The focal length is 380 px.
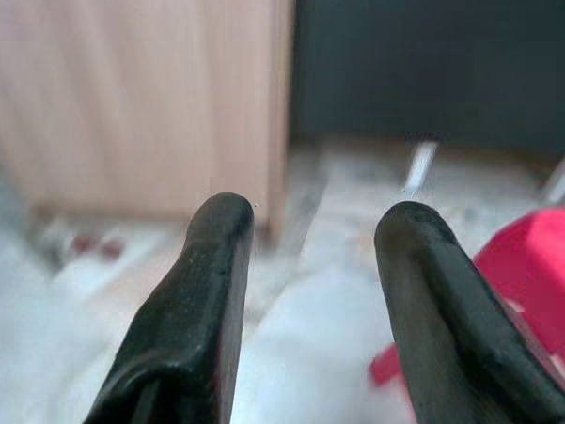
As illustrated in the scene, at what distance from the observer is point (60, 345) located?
2.401 feet

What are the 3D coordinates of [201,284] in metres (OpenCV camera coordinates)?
(-0.014, 0.012, 0.064)

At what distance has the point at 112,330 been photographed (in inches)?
29.64

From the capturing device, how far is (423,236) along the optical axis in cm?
8.2

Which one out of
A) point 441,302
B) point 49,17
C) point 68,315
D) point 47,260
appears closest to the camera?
point 441,302

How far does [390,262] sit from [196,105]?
1.985ft

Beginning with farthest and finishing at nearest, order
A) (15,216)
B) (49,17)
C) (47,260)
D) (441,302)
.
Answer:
(15,216) > (47,260) > (49,17) > (441,302)

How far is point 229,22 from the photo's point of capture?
538 millimetres

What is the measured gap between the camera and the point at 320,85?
0.791 m

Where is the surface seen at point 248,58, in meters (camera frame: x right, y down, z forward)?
(-0.052, -0.235, 0.574)

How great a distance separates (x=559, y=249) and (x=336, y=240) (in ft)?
1.988

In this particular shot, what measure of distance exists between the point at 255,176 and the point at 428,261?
2.249ft

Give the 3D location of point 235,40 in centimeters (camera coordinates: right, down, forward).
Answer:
(-7.0, -25.5, 55.7)

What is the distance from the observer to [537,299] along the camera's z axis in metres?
0.341

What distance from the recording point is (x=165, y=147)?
715mm

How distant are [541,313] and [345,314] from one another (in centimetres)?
48.8

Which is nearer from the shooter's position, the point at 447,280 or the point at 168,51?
the point at 447,280

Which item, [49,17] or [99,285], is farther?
[99,285]

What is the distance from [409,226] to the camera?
3.52 inches

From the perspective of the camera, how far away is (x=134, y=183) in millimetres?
793

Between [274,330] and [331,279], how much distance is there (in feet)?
0.588

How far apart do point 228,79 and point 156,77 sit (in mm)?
119

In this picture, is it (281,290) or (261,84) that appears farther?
(281,290)
